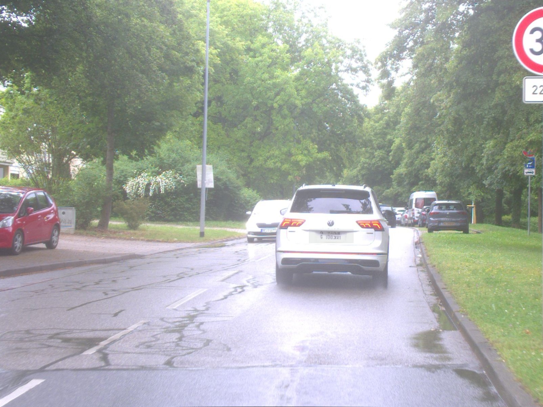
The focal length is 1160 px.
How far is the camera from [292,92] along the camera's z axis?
6758cm

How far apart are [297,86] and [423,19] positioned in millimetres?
36733

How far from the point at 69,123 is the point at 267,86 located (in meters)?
26.9

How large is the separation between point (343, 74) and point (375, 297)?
177ft

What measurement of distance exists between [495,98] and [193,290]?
16615 mm

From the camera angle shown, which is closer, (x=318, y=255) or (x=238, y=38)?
(x=318, y=255)

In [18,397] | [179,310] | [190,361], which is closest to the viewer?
[18,397]

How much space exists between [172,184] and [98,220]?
685 inches

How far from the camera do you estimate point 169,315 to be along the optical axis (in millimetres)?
14080

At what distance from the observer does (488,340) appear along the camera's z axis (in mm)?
10720

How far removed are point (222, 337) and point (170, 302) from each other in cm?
389

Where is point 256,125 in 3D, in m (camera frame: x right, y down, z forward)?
(-0.93, -4.63, 69.47)

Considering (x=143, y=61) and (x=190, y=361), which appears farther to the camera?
(x=143, y=61)

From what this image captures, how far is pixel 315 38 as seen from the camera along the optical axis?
246 feet

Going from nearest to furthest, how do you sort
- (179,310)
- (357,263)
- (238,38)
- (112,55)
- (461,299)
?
(179,310)
(461,299)
(357,263)
(112,55)
(238,38)

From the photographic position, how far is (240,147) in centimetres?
7069

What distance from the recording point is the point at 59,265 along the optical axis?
79.2 ft

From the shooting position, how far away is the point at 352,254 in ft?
57.5

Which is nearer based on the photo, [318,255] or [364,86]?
[318,255]

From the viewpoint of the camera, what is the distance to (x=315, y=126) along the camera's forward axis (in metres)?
79.9

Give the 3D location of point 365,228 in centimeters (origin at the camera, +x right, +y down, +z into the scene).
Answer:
(142, 37, 1757)

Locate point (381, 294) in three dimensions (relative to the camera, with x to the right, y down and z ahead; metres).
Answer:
(1.63, 1.34, 17.24)

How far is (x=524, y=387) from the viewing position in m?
8.26
